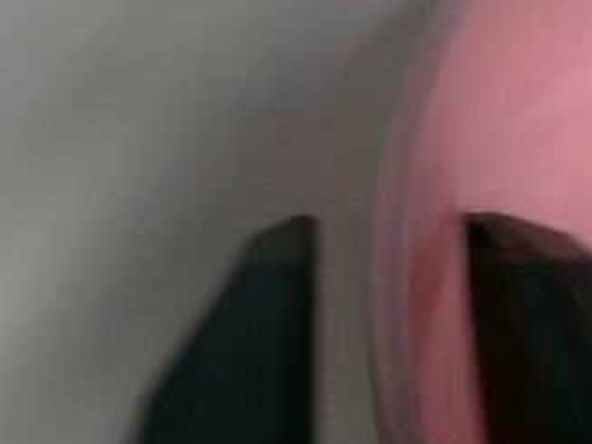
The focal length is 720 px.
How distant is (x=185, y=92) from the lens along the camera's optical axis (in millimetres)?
138

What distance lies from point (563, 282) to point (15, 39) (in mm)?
110

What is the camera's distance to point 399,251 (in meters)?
0.082

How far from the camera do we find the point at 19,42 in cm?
13.6

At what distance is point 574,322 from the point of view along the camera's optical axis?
6.9 centimetres

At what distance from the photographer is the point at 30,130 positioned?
0.132 metres

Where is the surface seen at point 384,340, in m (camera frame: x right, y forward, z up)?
(0.009, 0.077, -0.012)

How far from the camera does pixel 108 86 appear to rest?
0.447ft

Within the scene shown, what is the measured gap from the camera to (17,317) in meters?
0.122

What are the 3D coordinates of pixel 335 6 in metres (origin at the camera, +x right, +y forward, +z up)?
(0.008, 0.147, 0.045)

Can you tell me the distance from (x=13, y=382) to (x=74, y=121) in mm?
47

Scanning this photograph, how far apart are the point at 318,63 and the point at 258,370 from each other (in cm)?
8.8

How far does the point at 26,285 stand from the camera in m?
0.124

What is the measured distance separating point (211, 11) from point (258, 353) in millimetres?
93

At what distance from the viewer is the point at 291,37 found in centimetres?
14.4

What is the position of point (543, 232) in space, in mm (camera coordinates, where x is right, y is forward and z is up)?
(29, 84, -1)

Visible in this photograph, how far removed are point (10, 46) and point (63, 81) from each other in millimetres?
12
